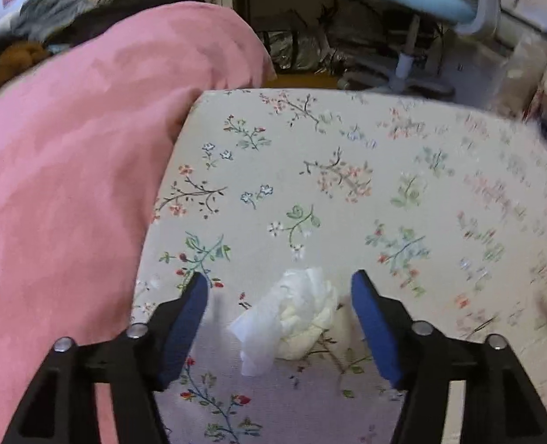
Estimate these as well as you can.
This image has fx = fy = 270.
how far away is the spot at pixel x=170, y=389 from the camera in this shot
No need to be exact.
12 centimetres

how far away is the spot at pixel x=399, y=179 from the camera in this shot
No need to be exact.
21 centimetres

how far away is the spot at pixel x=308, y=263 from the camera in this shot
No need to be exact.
17 centimetres

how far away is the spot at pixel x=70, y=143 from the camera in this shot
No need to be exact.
17 centimetres

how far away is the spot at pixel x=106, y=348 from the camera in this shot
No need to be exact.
7 centimetres

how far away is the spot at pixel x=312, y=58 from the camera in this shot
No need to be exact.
111 centimetres

